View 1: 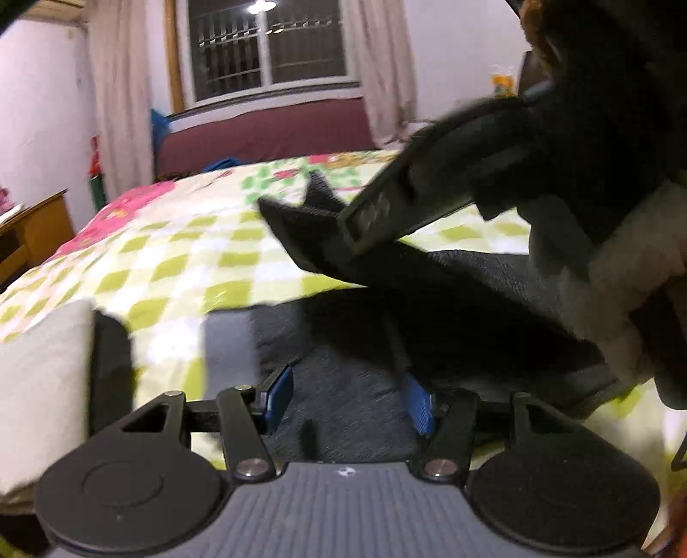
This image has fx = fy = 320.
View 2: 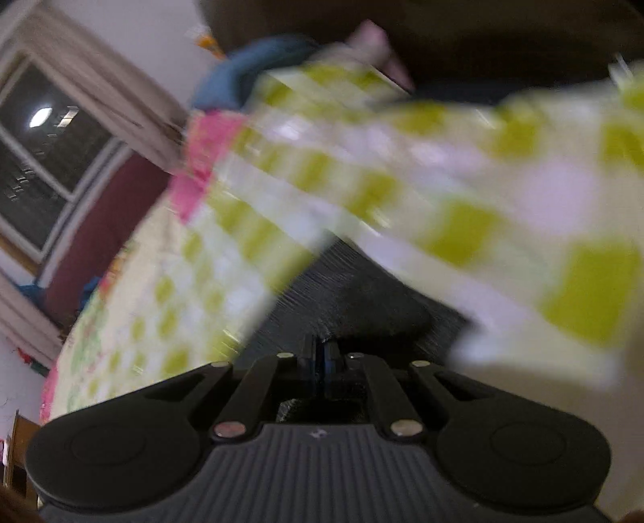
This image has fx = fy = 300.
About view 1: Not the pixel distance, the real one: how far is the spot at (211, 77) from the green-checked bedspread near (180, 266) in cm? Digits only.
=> 240
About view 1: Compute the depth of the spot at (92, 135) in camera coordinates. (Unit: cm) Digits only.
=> 162
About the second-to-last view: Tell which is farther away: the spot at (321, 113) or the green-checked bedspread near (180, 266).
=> spot at (321, 113)
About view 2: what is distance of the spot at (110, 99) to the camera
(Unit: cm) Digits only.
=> 141
